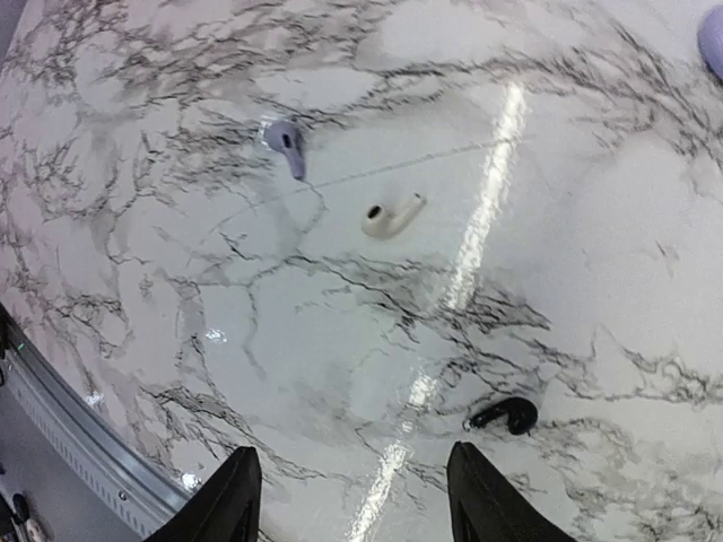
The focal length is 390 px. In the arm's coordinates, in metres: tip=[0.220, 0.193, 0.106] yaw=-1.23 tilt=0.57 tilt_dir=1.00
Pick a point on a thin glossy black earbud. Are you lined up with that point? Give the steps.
Thin glossy black earbud: at (521, 411)
Where the gripper would land: (426, 373)
Gap right in the picture ≈ 0.047 m
Gap up in the picture ≈ -0.016 m
Picture right, in the arm's axes = (cos(yaw), sin(yaw)) = (cos(-1.23), sin(-1.23)) = (0.334, -0.942)
Picture up, in the arm's axes = (-sin(yaw), cos(yaw)) = (0.942, 0.334)
Move = gap right × picture right + gap up × picture up = 0.047 × (0.334, -0.942) + (-0.016) × (0.942, 0.334) = (0.001, -0.050) m
New position = tip + move = (0.220, 0.193) + (0.001, -0.050) = (0.221, 0.143) m
Distance to move = √(0.001² + (-0.050)²) = 0.050 m
Lined up (within 0.02 m)? 0.050 ≥ 0.02, so no
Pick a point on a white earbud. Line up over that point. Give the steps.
White earbud: at (382, 223)
Where the gripper would land: (426, 373)
Gap right in the picture ≈ -0.017 m
Gap up in the picture ≈ 0.072 m
Picture right, in the arm's axes = (cos(yaw), sin(yaw)) = (cos(-1.23), sin(-1.23)) = (0.334, -0.942)
Picture up, in the arm's axes = (-sin(yaw), cos(yaw)) = (0.942, 0.334)
Move = gap right × picture right + gap up × picture up = -0.017 × (0.334, -0.942) + 0.072 × (0.942, 0.334) = (0.062, 0.040) m
New position = tip + move = (0.220, 0.193) + (0.062, 0.040) = (0.282, 0.233) m
Distance to move = √(0.062² + 0.040²) = 0.074 m
Lined up before the move (within 0.02 m)? 0.074 ≥ 0.02, so no
